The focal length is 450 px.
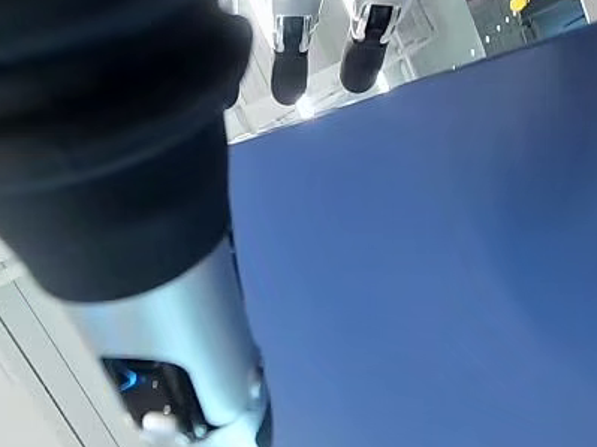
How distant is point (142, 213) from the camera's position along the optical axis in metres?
0.063

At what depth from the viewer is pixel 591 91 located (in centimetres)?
14.4

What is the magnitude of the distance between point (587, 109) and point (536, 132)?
0.014 m

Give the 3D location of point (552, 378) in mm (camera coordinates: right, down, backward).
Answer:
(94, 58, -190)

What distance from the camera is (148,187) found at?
62mm

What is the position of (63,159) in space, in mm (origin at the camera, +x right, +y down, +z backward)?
(-29, -8, -53)

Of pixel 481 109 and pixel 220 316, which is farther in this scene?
pixel 481 109

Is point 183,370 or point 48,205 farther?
point 183,370

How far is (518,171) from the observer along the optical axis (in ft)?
0.538

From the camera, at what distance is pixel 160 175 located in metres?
0.062

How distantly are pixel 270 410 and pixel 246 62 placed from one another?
0.073 metres

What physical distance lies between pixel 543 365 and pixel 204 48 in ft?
0.601

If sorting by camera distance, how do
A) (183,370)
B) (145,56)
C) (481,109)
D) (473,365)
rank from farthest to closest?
(473,365)
(481,109)
(183,370)
(145,56)

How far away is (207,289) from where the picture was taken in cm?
7.8

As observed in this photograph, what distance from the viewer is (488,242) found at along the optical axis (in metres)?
0.180

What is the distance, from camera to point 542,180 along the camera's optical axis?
0.530 feet

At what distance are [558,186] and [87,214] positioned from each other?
15.1 cm

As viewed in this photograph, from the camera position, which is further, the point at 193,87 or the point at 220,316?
the point at 220,316

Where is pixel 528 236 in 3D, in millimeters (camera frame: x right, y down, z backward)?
(78, 4, -172)

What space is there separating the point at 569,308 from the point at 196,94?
0.164m

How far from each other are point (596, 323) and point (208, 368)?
149 millimetres

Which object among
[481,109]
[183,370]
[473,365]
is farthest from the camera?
[473,365]

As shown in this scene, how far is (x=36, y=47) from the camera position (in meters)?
0.044
